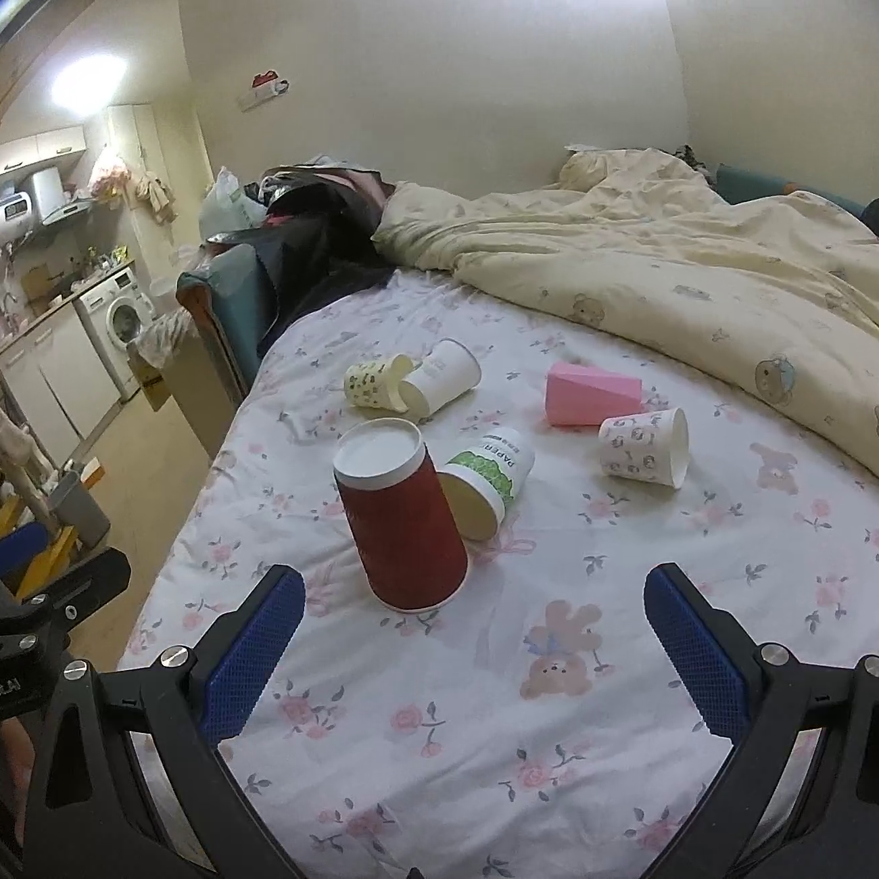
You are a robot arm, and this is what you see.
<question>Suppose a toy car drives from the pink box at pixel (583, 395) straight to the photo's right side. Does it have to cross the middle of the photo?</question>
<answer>no</answer>
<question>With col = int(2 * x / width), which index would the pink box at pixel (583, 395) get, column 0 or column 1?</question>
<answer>column 1</answer>
